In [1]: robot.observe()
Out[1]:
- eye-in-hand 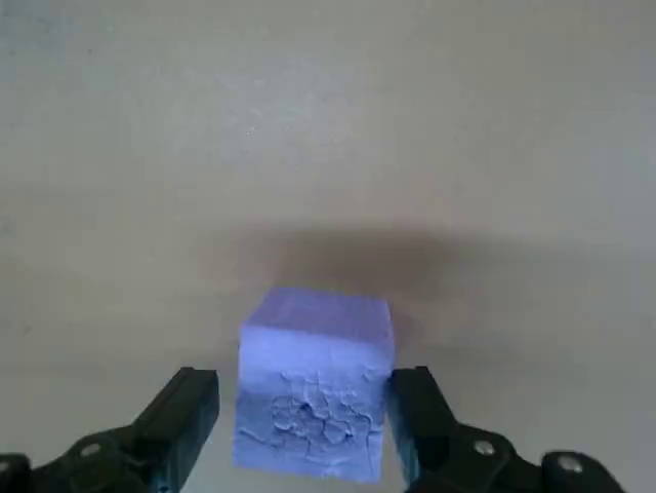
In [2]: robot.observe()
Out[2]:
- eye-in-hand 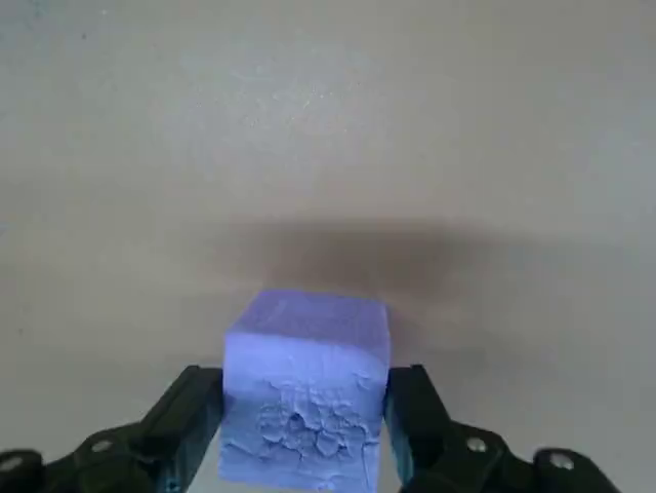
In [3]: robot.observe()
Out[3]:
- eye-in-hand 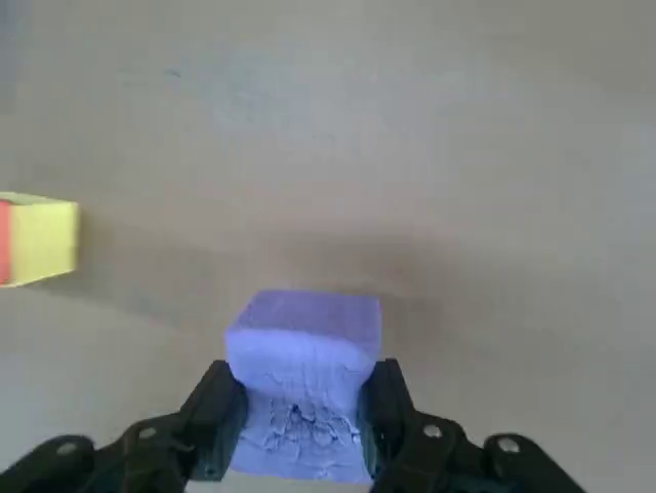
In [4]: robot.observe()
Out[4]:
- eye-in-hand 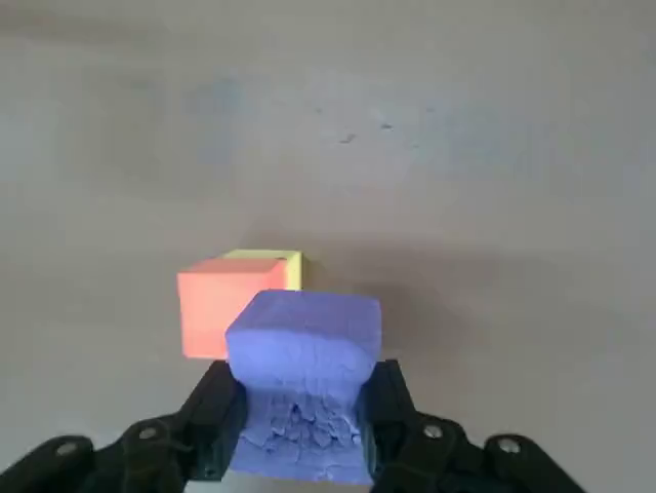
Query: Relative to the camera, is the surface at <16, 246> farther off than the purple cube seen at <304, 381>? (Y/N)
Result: Y.
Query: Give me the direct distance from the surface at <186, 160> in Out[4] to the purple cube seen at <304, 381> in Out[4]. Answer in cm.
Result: 31
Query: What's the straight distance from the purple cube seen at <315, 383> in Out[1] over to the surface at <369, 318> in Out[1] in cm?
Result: 4
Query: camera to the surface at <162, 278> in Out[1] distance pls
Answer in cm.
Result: 20
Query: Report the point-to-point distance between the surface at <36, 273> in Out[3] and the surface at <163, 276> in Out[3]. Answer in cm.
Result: 9
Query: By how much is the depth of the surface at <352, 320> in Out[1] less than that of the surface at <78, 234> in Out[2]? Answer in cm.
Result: 3
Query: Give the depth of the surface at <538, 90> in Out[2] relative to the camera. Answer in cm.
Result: 17
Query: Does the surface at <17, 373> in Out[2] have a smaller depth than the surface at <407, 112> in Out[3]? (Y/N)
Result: Y.
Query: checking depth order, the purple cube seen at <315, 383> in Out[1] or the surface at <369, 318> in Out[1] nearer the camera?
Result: purple cube seen at <315, 383> in Out[1]
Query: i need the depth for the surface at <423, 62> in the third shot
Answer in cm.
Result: 28
